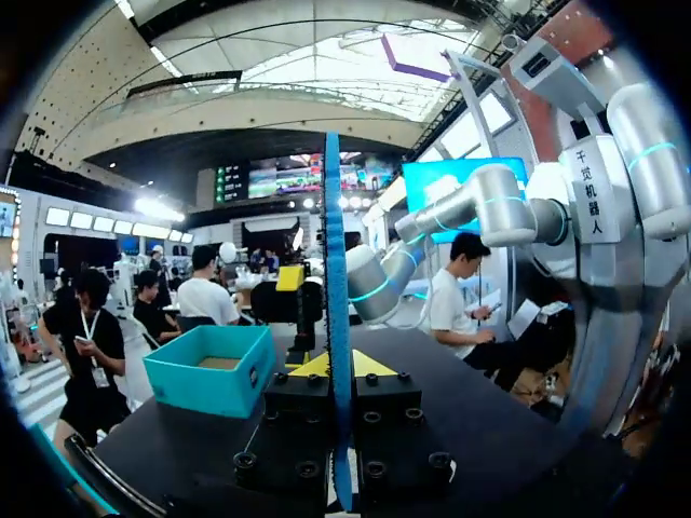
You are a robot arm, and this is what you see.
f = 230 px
| the spot at 439,181 / the spot at 174,407 distance (m) | 1.92 |
| the spot at 439,181 z distance from camera (m) | 1.53 |
| depth of the spot at 251,149 (m) | 5.38 |
| the spot at 383,185 vs the spot at 174,407 farther | spot at 383,185 |
| the spot at 235,177 z-depth (m) | 5.90 |
| distance from camera to the spot at 259,245 (m) | 6.33 |
| the spot at 195,403 distance from viewpoint (m) | 0.40 |
